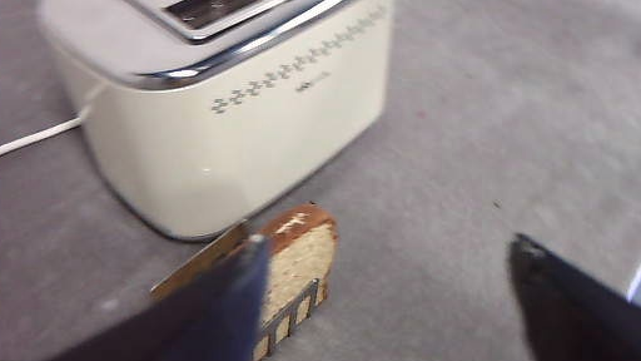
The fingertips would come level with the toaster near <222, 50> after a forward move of 23 centimetres.
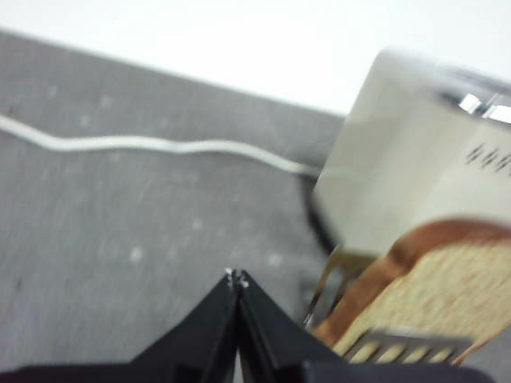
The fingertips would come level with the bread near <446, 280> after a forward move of 7 centimetres.
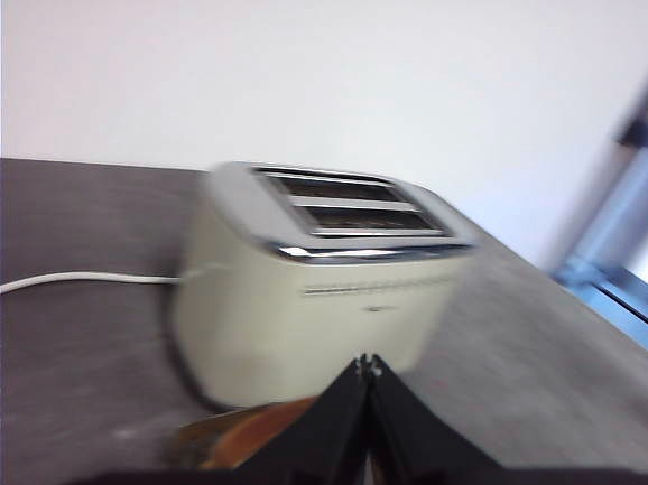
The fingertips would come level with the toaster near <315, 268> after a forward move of 22 centimetres.
